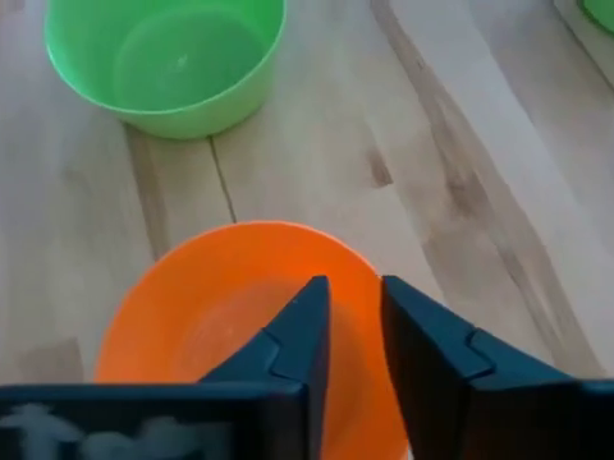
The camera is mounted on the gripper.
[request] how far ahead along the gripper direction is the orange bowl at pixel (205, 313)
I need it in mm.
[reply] 65 mm
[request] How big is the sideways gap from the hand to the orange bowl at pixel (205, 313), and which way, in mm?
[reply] left: 64 mm
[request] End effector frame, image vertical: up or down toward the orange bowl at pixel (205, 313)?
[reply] down
